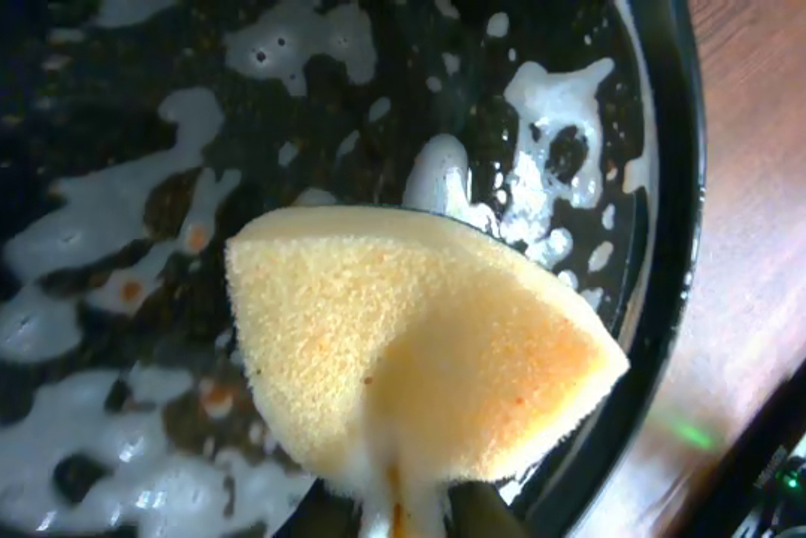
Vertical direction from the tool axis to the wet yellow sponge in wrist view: up
